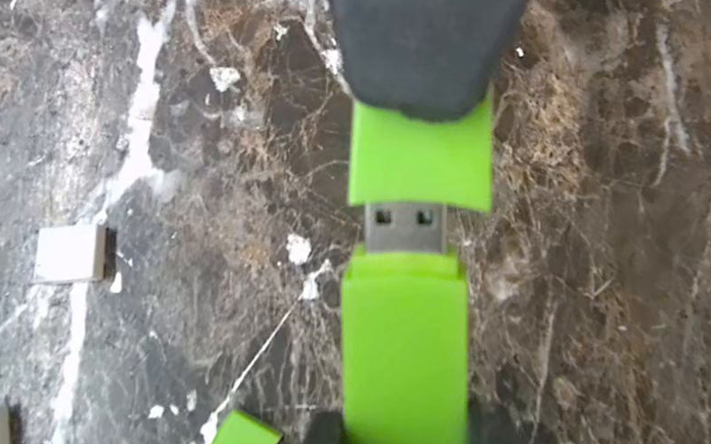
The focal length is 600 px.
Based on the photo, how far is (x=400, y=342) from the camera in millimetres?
93

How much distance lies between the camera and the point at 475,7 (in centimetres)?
6.6

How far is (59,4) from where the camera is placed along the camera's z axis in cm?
22.1

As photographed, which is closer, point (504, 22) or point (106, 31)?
point (504, 22)

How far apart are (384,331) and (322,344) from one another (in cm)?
11.5

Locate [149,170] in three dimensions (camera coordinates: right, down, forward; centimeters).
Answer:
(-6.9, -1.8, 21.3)

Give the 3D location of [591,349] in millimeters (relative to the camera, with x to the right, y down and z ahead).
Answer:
(79, 38, 204)

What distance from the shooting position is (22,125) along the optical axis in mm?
215

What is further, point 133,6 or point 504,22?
point 133,6

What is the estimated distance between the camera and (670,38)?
8.56 inches

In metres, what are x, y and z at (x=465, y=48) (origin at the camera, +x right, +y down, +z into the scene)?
(0.013, -0.019, 0.068)

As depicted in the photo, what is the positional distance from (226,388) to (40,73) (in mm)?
120

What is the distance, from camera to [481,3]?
66 millimetres

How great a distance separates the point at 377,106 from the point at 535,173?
0.15m

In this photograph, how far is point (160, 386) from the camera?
20.5cm

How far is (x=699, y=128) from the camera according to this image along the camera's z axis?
213mm

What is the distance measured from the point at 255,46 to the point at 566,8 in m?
0.12

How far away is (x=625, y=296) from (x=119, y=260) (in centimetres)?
16.8

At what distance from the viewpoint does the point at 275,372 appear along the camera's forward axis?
0.20m

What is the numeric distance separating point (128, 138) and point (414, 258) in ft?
0.51
